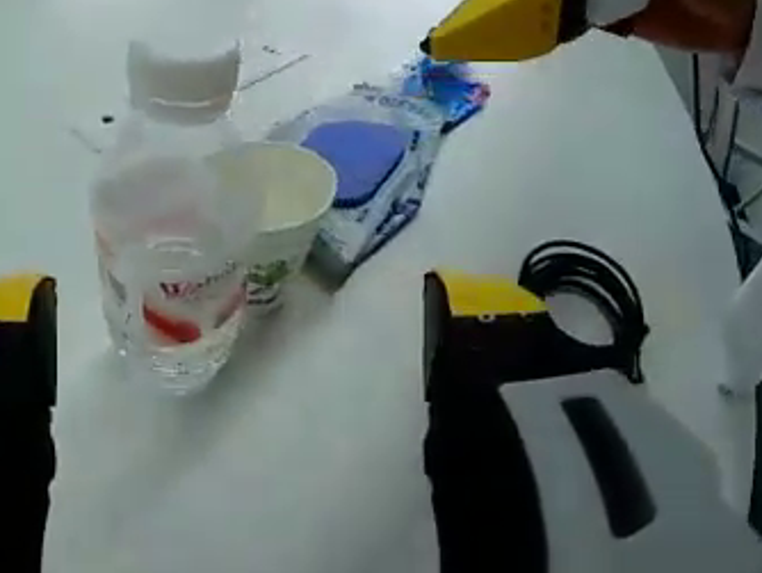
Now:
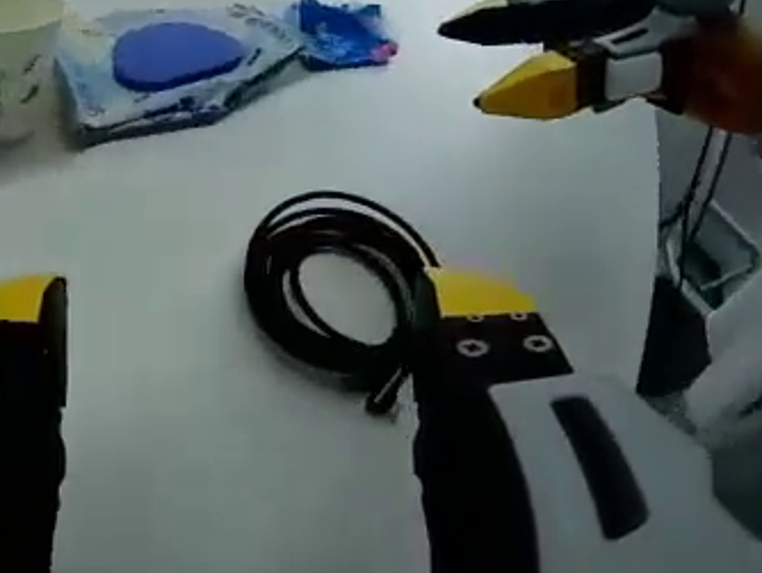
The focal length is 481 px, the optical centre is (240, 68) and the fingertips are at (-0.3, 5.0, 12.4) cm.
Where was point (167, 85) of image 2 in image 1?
[374, 193]
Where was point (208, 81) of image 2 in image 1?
[396, 176]
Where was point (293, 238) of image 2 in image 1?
[540, 291]
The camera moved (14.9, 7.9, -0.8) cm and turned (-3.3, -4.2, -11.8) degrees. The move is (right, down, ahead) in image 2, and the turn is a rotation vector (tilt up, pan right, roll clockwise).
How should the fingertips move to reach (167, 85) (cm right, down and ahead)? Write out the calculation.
Same point in image 1: (374, 193)
Lens distortion: small
Corrected for the turn = (374, 193) rotated by (3.3, 4.2, 11.8) degrees = (384, 195)
Parallax in x = 384 - 167 = 217 px
Pixels from centre = 384 - 240 = 144 px
Depth = (focal length × move right - pixels from centre × move ahead) / parallax = (481 × 14.9 - 144 × (-0.8)) / 217 = (7166.9 - (-115.2)) / 217 = 7282.1 / 217 = 33.6 cm
Right of the camera = (x - centre x) × depth / focal length = (167 - 240) × 33.6 / 481 = -5.1 cm
Down from the camera = (y - centre y) × depth / focal length = (85 - 68) × 33.6 / 481 = 1.2 cm
From the fingertips = (right, down, depth) - fingertips = (-5.1, 1.2, 33.6) - (-0.3, 5.0, 12.4) = (-4.8, -3.8, 21.2) cm
Is that point where the fingertips would close? no
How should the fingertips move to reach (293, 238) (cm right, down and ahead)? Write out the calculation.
Same point in image 1: (540, 291)
Lens distortion: too large to triangulate
Depth by eye ≈ 24.4 cm
Right of the camera ≈ 2.8 cm
Down from the camera ≈ 9.1 cm
From the fingertips = (right, down, depth) - fingertips = (2.8, 9.1, 24.4) - (-0.3, 5.0, 12.4) = (3.1, 4.1, 12.0) cm
Is that point where the fingertips would close? no
